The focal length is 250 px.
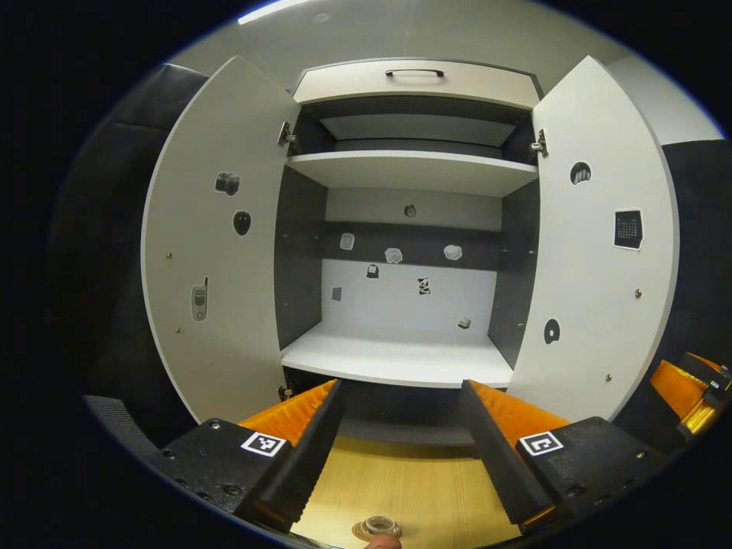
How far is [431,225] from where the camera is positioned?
0.59 meters

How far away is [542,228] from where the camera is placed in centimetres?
30.7

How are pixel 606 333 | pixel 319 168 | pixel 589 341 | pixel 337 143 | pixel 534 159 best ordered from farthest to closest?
pixel 337 143, pixel 319 168, pixel 534 159, pixel 589 341, pixel 606 333

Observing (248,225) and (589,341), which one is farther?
(248,225)

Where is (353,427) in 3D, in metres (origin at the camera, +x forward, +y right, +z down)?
(0.455, -0.044, 0.393)

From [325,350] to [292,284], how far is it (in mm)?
178

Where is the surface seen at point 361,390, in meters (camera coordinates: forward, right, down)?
(0.604, -0.024, 0.359)

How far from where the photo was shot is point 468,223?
568mm

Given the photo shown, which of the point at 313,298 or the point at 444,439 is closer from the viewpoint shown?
the point at 444,439

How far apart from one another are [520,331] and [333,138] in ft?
2.40

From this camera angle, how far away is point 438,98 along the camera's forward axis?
341mm

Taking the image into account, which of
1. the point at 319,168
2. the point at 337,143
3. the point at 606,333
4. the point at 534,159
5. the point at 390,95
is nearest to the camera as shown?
the point at 606,333

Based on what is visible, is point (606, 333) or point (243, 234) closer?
point (606, 333)

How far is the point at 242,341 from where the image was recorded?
0.34 metres

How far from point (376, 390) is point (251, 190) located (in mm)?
611

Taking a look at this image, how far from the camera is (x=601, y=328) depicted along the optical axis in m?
0.15

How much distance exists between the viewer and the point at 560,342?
22.4 cm

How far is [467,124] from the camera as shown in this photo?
434mm

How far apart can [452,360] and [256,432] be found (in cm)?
45.6

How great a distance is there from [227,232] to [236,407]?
0.30 metres

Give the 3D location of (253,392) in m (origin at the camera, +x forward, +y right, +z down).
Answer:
(0.345, -0.204, 0.226)

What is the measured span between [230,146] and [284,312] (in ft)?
1.21

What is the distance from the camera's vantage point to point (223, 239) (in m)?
0.29
